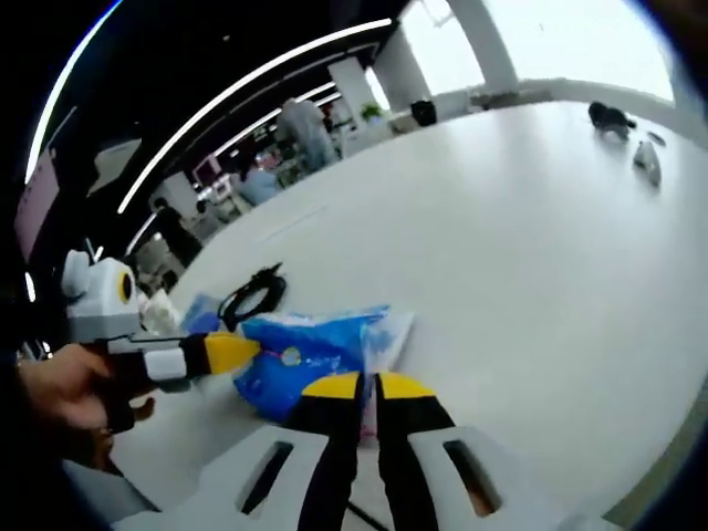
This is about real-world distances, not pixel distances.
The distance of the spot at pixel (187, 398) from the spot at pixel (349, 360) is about 25.3 centimetres.
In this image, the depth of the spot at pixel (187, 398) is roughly 19.9 centimetres.
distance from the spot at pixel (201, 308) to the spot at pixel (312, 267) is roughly 25.1 centimetres
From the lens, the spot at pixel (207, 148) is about 405.9 centimetres away.
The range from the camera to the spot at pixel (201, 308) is 35.6 centimetres.
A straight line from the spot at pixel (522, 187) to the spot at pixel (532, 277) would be 16.8 centimetres long.
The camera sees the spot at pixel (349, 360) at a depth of 13.1 centimetres.
